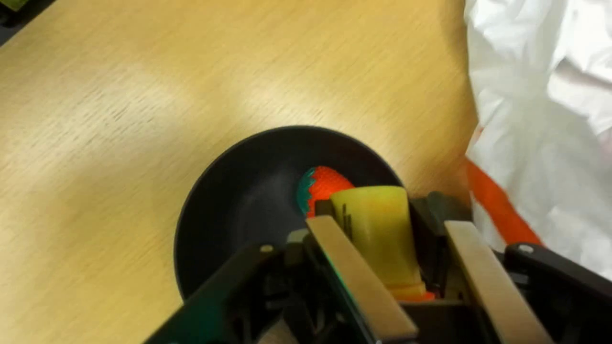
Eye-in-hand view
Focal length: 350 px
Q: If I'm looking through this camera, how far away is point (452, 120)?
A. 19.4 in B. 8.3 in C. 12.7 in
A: C
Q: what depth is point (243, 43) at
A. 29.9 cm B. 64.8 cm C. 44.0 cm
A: A
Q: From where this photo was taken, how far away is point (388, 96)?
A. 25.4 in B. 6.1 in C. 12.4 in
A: C
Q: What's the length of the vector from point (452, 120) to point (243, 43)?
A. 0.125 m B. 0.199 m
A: B
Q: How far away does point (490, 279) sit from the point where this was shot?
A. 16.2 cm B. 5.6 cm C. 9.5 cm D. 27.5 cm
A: C
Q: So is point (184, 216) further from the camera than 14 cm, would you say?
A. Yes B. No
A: A
